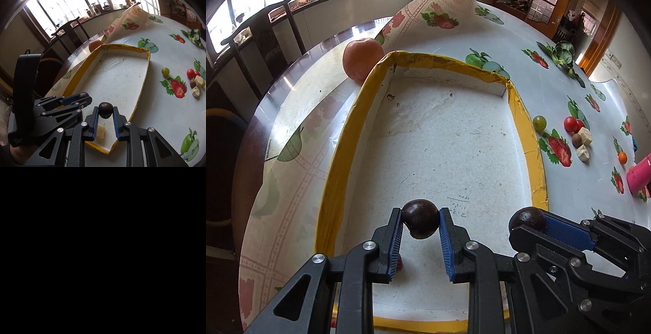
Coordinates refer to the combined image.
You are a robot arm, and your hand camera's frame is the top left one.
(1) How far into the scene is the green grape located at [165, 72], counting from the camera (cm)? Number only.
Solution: 16.7
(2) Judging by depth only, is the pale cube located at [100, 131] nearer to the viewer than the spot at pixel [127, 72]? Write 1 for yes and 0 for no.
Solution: 1
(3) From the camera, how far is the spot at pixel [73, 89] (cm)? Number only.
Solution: 23.0
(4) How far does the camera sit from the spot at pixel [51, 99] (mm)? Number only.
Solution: 140
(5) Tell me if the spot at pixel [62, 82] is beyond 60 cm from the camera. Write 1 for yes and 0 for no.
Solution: 0
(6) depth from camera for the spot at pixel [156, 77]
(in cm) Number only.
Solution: 18.8
